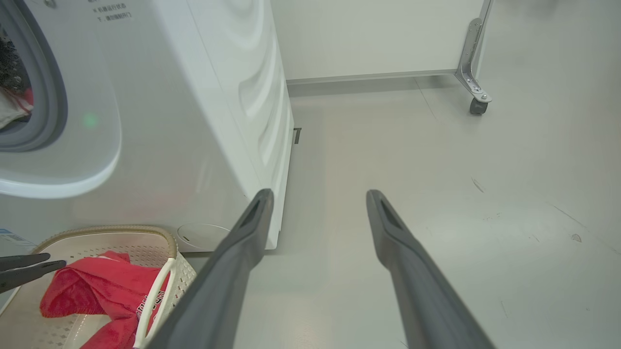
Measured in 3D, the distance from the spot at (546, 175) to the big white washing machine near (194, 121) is 74 cm.
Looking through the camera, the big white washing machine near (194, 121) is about 25 cm away.
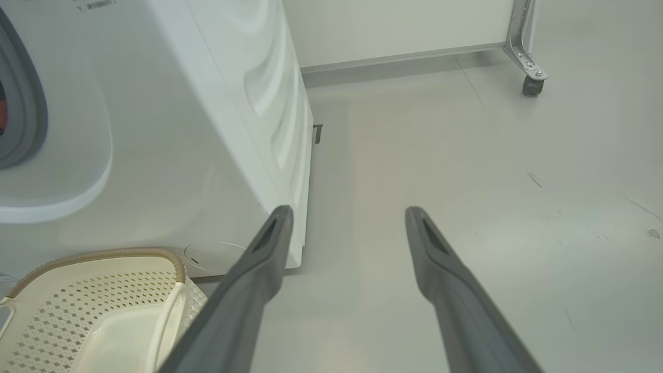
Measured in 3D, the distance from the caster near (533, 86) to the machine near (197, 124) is 79 cm.
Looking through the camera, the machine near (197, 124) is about 26 cm away.
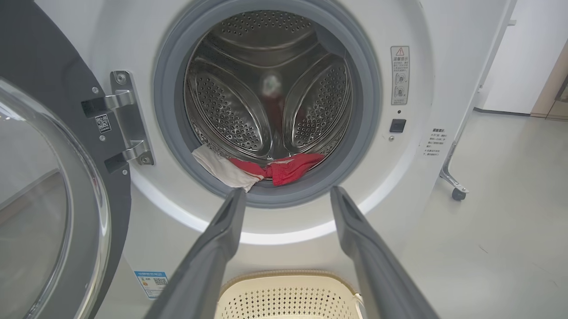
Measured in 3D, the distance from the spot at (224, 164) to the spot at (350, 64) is 26 cm.
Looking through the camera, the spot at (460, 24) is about 25 cm away.
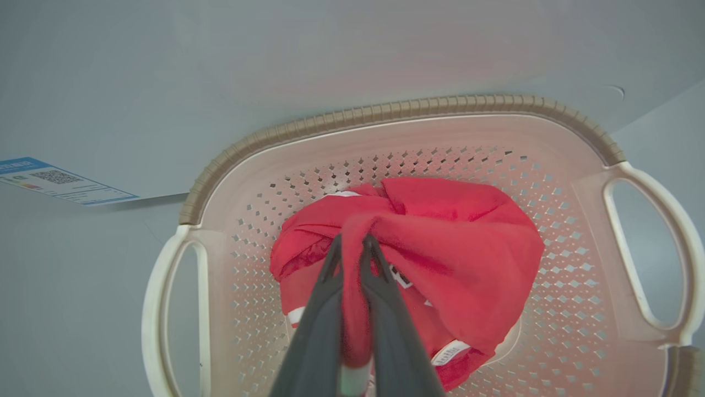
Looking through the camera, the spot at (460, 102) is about 17 cm away.
